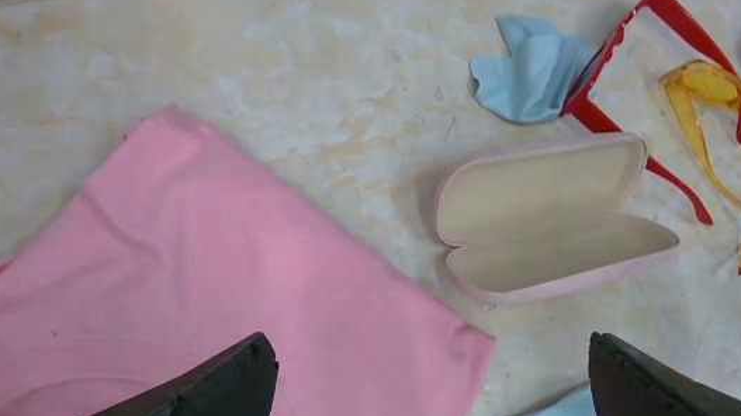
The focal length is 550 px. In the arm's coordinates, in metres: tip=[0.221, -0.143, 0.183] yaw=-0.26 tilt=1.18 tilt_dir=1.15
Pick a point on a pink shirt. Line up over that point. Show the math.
Pink shirt: at (186, 249)
Where the gripper would land: (335, 390)
Error right in the image ≈ -0.078 m
Error up in the image ≈ 0.063 m
Image right, in the arm's axes = (cos(yaw), sin(yaw)) = (cos(-0.26), sin(-0.26)) = (0.966, -0.257)
Image up, in the arm's axes = (-sin(yaw), cos(yaw)) = (0.257, 0.966)
Move = error right × image right + error up × image up = -0.078 × (0.966, -0.257) + 0.063 × (0.257, 0.966) = (-0.059, 0.081) m
New position = tip + move = (0.221, -0.143) + (-0.059, 0.081) = (0.162, -0.062) m
Length of the move = √((-0.059)² + 0.081²) = 0.100 m
Lined up before the move (within 0.02 m)? 0.100 ≥ 0.02, so no
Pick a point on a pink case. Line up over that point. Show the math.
Pink case: at (529, 219)
Where the gripper would land: (335, 390)
Error right in the image ≈ 0.127 m
Error up in the image ≈ 0.115 m
Image right, in the arm's axes = (cos(yaw), sin(yaw)) = (cos(-0.26), sin(-0.26)) = (0.966, -0.257)
Image up, in the arm's axes = (-sin(yaw), cos(yaw)) = (0.257, 0.966)
Move = error right × image right + error up × image up = 0.127 × (0.966, -0.257) + 0.115 × (0.257, 0.966) = (0.152, 0.078) m
New position = tip + move = (0.221, -0.143) + (0.152, 0.078) = (0.373, -0.065) m
Length of the move = √(0.152² + 0.078²) = 0.171 m
Lined up before the move (within 0.02 m)? 0.171 ≥ 0.02, so no
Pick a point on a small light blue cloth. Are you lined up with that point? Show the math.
Small light blue cloth: at (523, 87)
Where the gripper would land: (335, 390)
Error right in the image ≈ 0.122 m
Error up in the image ≈ 0.208 m
Image right, in the arm's axes = (cos(yaw), sin(yaw)) = (cos(-0.26), sin(-0.26)) = (0.966, -0.257)
Image up, in the arm's axes = (-sin(yaw), cos(yaw)) = (0.257, 0.966)
Move = error right × image right + error up × image up = 0.122 × (0.966, -0.257) + 0.208 × (0.257, 0.966) = (0.171, 0.170) m
New position = tip + move = (0.221, -0.143) + (0.171, 0.170) = (0.392, 0.027) m
Length of the move = √(0.171² + 0.170²) = 0.241 m
Lined up (within 0.02 m)? 0.241 ≥ 0.02, so no
